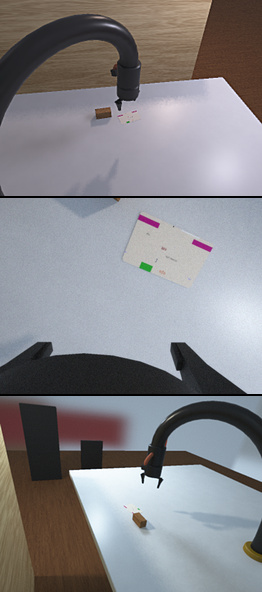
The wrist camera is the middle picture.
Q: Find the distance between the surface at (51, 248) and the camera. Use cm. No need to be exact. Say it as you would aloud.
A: Twenty-one centimetres
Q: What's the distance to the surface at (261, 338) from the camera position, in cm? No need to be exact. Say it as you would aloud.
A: Twenty-five centimetres
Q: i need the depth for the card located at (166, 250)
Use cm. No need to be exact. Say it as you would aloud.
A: Twenty-one centimetres
